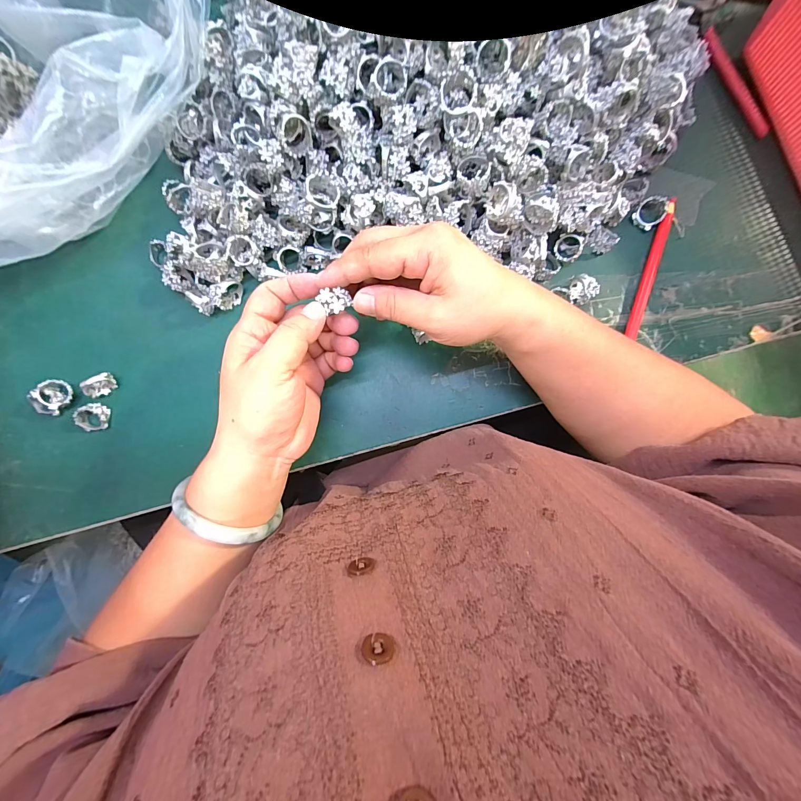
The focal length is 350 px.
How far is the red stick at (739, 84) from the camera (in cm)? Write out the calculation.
Edges: (705, 32), (765, 136)
True size ≈ 10.4 cm
Size in pixels = √((765 − 705)² + (136 − 32)²) = 120 px
Distance from the camera = focal length × true size / size in pixels = 350 × 10.4 / 120 = 30.3 cm
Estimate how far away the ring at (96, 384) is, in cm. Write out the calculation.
Edges: (82, 394), (116, 379)
True size ≈ 2.9 cm
Size in pixels = √((116 − 82)² + (394 − 379)²) = 37 px
Distance from the camera = focal length × true size / size in pixels = 350 × 2.9 / 37 = 27.4 cm
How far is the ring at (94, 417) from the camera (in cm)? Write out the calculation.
Edges: (72, 417), (111, 417)
True size ≈ 3.1 cm
Size in pixels = 111 − 72 = 39 px
Distance from the camera = focal length × true size / size in pixels = 350 × 3.1 / 39 = 27.8 cm
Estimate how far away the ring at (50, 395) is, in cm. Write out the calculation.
Edges: (27, 397), (74, 397)
True size ≈ 3.7 cm
Size in pixels = 74 − 27 = 47 px
Distance from the camera = focal length × true size / size in pixels = 350 × 3.7 / 47 = 27.6 cm
